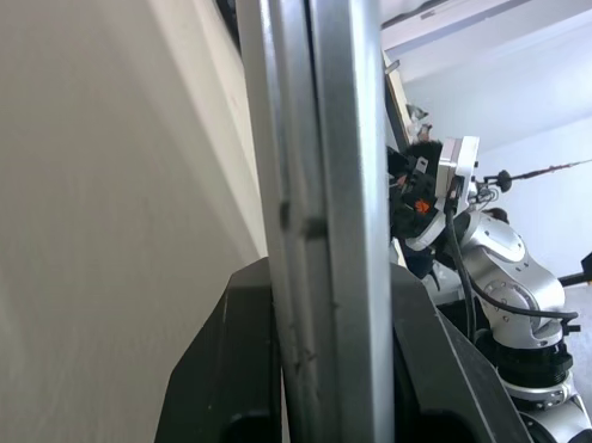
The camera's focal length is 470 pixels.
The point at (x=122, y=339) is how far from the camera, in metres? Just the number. 0.132
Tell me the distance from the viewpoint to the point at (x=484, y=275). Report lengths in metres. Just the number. 0.421
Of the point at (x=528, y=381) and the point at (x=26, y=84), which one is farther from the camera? point at (x=528, y=381)
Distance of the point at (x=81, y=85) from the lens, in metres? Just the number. 0.152
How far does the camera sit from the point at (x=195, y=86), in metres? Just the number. 0.218
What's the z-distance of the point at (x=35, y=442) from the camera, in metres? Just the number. 0.102
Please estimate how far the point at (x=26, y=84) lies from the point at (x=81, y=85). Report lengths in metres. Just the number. 0.022
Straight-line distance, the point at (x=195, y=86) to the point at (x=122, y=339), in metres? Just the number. 0.130
